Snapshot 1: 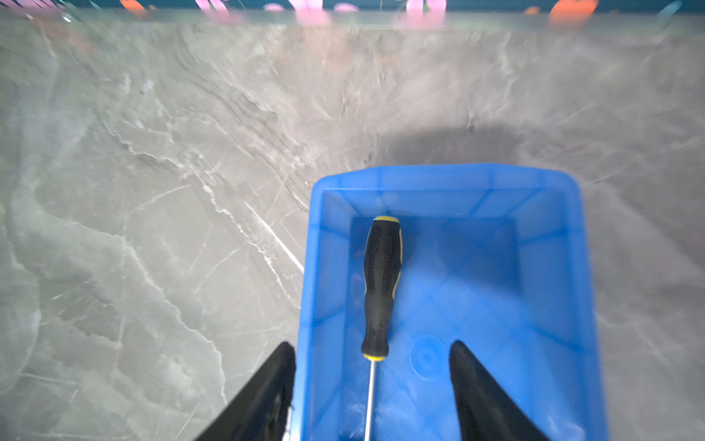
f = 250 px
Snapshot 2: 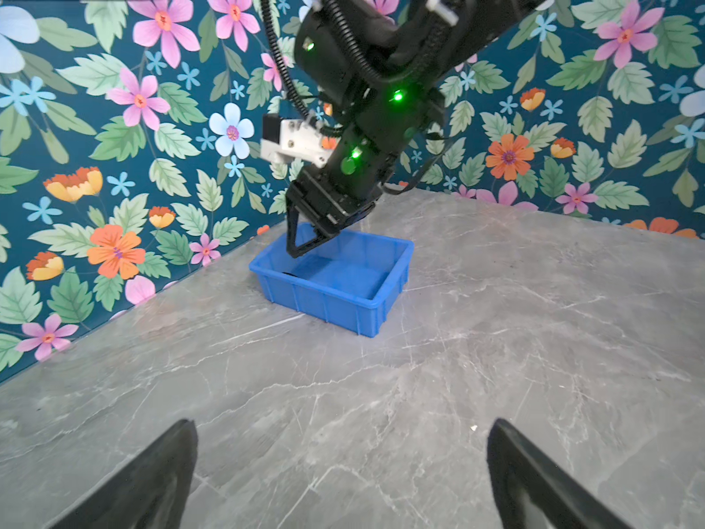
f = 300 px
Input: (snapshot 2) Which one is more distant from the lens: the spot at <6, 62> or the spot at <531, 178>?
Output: The spot at <531, 178>.
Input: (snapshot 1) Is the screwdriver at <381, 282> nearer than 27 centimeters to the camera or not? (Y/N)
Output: Y.
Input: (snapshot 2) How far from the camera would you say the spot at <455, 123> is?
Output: 63.8 centimeters.
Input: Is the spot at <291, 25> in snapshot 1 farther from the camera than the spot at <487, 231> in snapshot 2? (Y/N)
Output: N.
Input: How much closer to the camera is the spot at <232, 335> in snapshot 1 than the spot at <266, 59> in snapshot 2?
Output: 36.5 centimeters.
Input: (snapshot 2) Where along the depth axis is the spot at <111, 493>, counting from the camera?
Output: 6.2 centimeters.
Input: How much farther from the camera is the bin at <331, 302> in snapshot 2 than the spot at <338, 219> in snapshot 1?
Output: 20.6 centimeters.
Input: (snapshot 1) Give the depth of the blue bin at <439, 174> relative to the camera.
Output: 13.0 centimeters.
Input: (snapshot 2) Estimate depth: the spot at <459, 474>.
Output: 24.3 centimeters.
